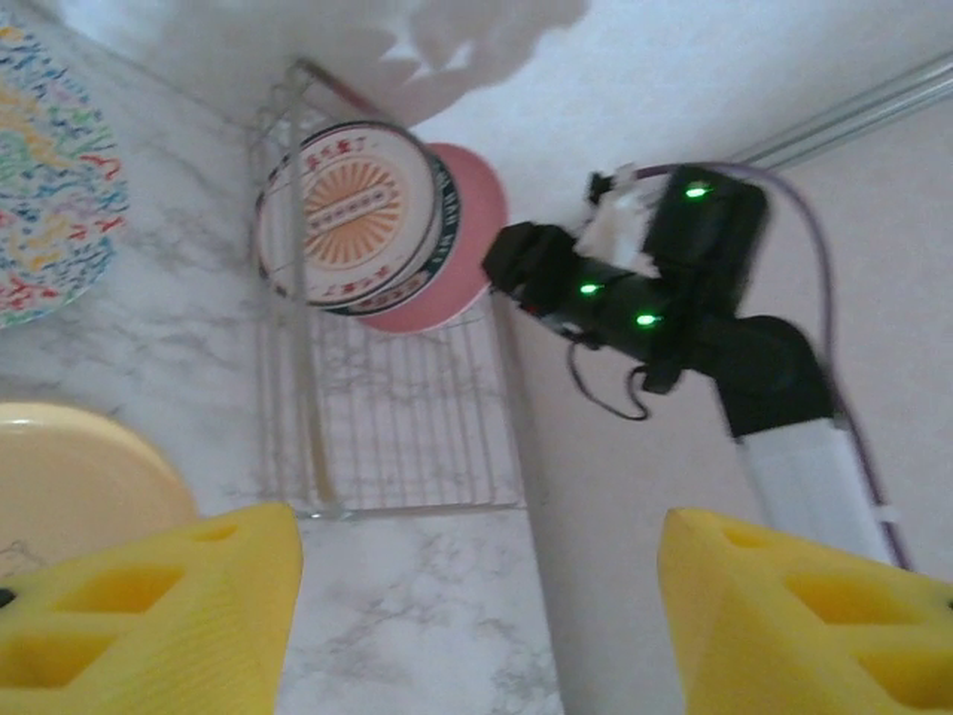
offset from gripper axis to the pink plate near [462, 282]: 19 millimeters left / 128 millimeters down
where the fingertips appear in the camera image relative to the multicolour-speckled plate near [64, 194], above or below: below
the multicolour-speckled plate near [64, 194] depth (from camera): 395 millimeters
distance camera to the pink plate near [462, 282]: 520 millimeters
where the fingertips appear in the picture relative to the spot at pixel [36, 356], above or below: below
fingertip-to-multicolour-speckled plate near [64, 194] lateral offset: 288 millimeters left
